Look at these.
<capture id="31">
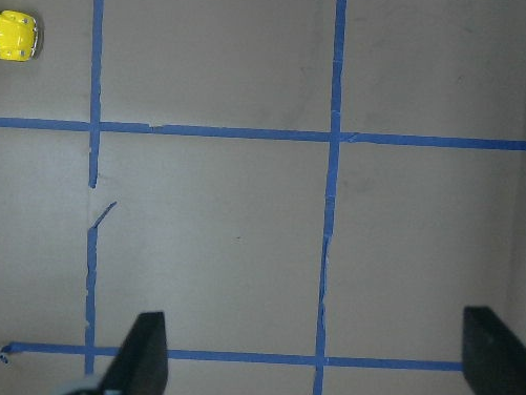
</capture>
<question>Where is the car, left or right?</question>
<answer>Left</answer>
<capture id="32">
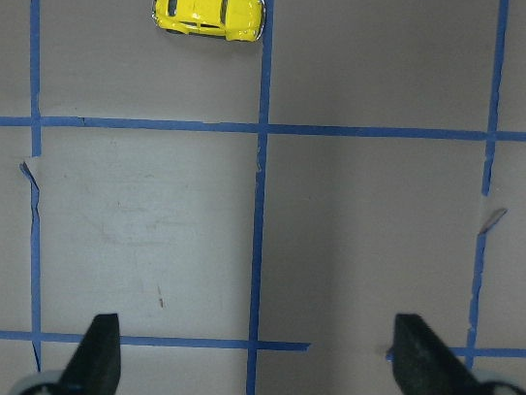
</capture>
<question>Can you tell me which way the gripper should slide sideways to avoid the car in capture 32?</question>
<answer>Right</answer>
